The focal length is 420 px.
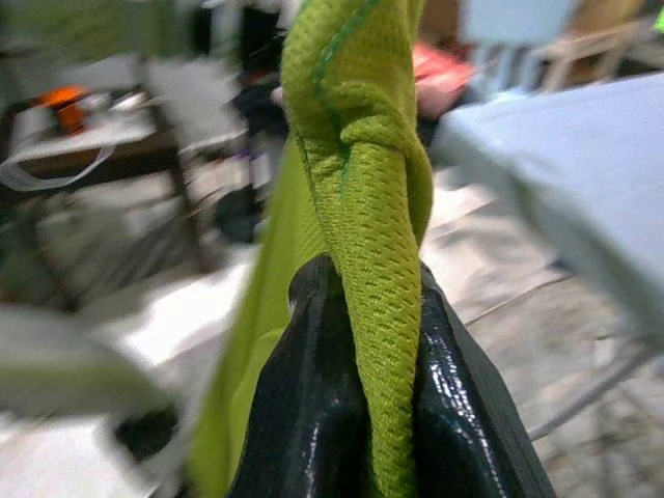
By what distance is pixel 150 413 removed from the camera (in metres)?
0.575

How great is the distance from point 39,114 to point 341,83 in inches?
44.60

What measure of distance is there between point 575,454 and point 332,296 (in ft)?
3.591

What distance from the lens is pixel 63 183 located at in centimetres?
89.1

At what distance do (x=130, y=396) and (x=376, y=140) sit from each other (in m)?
0.569

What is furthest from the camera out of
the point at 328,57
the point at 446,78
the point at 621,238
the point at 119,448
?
the point at 446,78

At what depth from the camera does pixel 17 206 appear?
37.05 inches

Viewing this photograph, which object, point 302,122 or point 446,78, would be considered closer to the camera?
point 302,122

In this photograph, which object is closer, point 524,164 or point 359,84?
point 359,84

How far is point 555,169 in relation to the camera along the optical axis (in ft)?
1.225

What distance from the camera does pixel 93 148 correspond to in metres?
0.925

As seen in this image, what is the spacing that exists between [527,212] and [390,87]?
0.344 metres

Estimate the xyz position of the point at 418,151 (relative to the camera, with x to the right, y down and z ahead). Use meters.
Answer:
(0.013, -0.014, 0.065)

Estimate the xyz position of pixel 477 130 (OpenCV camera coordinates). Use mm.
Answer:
(142, -110, 413)

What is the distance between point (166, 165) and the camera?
0.990 m

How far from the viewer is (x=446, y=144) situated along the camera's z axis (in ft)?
1.447

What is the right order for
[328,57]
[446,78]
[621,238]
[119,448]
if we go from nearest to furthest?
[328,57]
[621,238]
[119,448]
[446,78]

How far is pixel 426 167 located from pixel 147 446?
636 millimetres

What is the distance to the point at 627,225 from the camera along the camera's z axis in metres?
0.322

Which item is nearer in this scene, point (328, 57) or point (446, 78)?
point (328, 57)

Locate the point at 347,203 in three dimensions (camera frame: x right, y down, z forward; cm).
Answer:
(0.2, -0.6, 6.1)

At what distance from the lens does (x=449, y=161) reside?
443 mm

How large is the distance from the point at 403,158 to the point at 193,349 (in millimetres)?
1113
